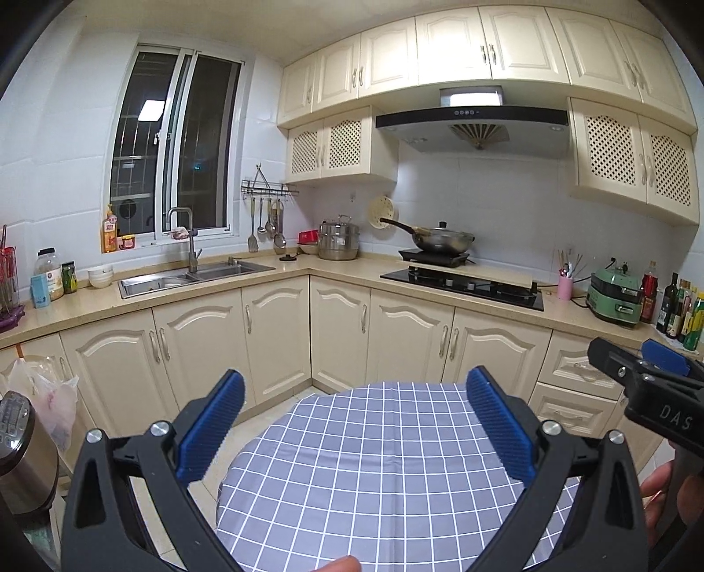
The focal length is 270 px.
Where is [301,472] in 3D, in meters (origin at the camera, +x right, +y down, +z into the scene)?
(-0.080, 0.270, 0.340)

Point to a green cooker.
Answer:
(616, 299)

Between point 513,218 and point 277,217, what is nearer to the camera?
point 513,218

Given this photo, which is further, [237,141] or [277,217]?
[277,217]

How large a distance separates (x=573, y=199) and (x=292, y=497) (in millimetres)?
1645

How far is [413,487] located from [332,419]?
0.674 feet

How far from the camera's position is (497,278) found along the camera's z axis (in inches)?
40.28

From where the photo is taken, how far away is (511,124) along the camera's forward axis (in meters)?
0.810

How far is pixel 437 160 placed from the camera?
1.478 meters

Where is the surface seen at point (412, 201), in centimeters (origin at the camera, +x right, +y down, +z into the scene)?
(37.6, -59.4, 164.4)

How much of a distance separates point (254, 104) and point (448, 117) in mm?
1396

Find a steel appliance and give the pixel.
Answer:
(22, 453)

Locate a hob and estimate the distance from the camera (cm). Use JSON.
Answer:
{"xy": [433, 257], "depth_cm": 120.6}

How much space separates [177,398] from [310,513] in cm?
102.2

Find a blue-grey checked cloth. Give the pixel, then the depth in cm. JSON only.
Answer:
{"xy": [374, 474], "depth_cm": 34.2}

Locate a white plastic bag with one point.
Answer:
(48,396)

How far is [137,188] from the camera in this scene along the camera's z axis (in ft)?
3.800

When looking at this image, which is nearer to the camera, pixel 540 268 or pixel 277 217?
pixel 540 268

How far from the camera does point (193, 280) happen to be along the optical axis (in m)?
1.125

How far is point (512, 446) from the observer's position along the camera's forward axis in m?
0.069

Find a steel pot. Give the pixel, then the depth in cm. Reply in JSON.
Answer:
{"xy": [337, 242], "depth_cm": 173.6}

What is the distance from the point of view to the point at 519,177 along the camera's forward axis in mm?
1188

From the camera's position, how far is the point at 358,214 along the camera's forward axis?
6.257 feet
